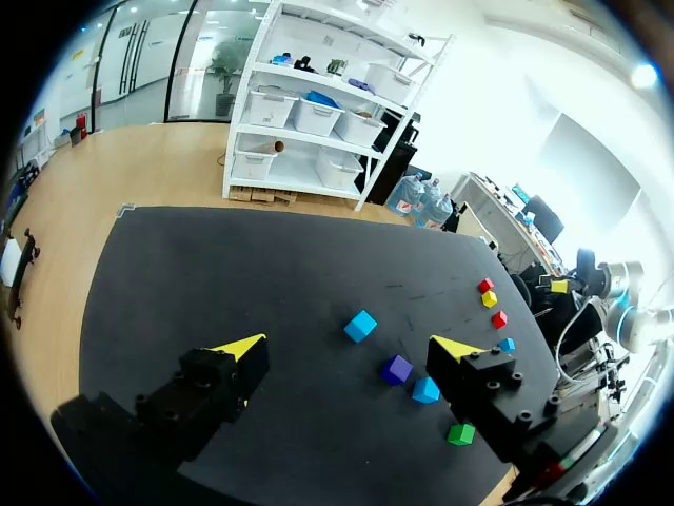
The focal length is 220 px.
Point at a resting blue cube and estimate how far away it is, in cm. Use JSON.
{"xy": [363, 324], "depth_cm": 29.5}
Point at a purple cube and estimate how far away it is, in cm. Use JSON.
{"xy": [396, 369], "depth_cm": 26.5}
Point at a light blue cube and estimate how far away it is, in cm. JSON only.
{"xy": [427, 392], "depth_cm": 25.2}
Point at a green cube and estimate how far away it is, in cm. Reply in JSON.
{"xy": [461, 431], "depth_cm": 22.1}
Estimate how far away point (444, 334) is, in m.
0.38
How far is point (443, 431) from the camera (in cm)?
24.1
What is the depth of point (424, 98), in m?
1.61
